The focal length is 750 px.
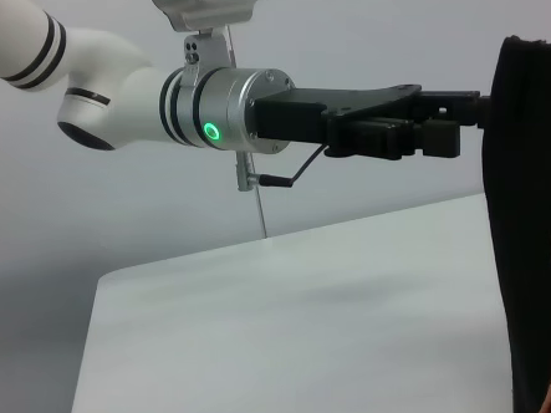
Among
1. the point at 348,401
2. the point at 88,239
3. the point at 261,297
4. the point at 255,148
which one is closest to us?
the point at 348,401

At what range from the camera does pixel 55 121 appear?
0.800 m

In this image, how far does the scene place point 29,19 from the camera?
1.768 ft

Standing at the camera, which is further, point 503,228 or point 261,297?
point 261,297

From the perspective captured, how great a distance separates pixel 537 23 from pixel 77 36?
1.808 ft

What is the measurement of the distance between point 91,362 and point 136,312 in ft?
0.324

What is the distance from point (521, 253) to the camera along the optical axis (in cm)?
31.5

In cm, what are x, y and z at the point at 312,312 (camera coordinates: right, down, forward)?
(3.0, 8.5, 60.0)

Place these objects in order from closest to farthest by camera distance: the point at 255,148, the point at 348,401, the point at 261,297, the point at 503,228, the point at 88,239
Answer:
the point at 503,228 → the point at 348,401 → the point at 255,148 → the point at 261,297 → the point at 88,239

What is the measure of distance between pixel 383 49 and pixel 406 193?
0.557ft

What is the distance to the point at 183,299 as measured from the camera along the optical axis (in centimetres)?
68.7

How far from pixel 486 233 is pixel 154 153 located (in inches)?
14.17

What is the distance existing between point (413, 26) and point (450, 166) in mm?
168

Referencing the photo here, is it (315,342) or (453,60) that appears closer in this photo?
(315,342)

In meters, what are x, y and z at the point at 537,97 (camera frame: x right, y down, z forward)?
(0.102, -0.042, 0.295)

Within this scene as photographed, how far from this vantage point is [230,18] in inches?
20.72

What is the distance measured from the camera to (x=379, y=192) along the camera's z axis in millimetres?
884

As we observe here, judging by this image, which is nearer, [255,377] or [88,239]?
[255,377]

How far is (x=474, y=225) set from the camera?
764mm

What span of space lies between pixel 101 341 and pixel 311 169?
345mm

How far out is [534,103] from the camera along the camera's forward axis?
297mm

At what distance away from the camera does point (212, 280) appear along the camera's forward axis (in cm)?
72.3

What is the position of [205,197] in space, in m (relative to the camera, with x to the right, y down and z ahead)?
(-0.078, -0.011, 0.845)
